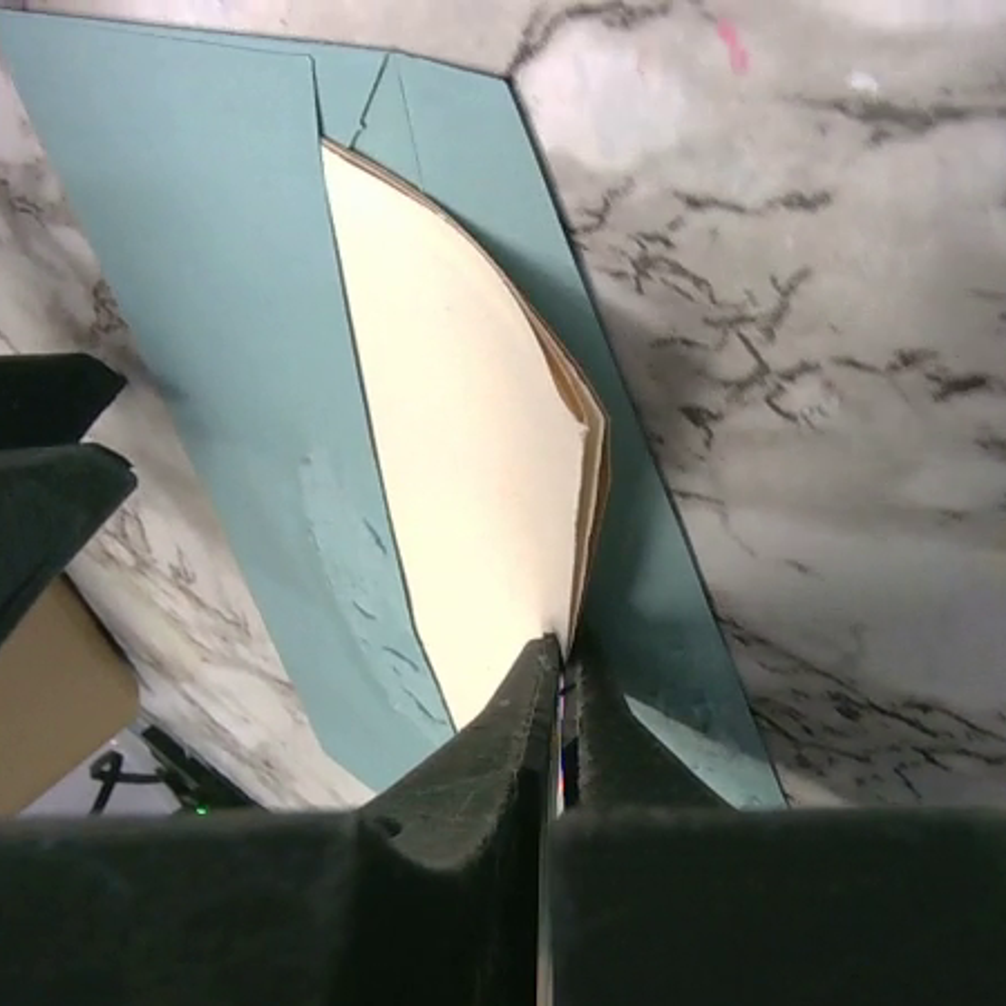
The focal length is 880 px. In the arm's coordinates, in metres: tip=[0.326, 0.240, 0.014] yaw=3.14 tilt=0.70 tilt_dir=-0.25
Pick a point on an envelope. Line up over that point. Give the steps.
Envelope: pixel (182, 135)
Where the gripper would land: (585, 647)
Error right in the picture ≈ -0.078 m
Error up in the picture ≈ 0.072 m
Picture right, in the arm's axes = (cos(yaw), sin(yaw)) = (cos(3.14), sin(3.14)) = (-1.000, 0.002)
Picture up, in the arm's axes = (-sin(yaw), cos(yaw)) = (-0.002, -1.000)
Move = error right × picture right + error up × picture up = -0.078 × (-1.000, 0.002) + 0.072 × (-0.002, -1.000) = (0.078, -0.072) m
Goal = tip + move = (0.326, 0.240) + (0.078, -0.072) = (0.404, 0.168) m
Length of the move = √(0.078² + (-0.072)²) = 0.106 m
Lined up before the move (within 0.02 m)? 0.106 ≥ 0.02, so no
